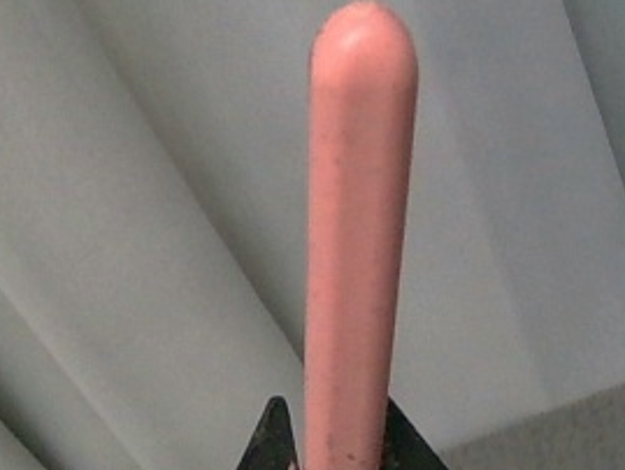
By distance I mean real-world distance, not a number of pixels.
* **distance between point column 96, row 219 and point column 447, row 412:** 8.8 inches
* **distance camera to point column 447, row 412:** 19.2 inches
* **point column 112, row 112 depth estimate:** 13.7 inches
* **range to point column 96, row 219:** 14.2 inches
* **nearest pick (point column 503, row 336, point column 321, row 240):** Point column 321, row 240
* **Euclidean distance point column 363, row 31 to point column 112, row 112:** 11.7 inches
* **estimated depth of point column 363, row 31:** 2.6 inches
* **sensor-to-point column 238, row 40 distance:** 14.1 inches
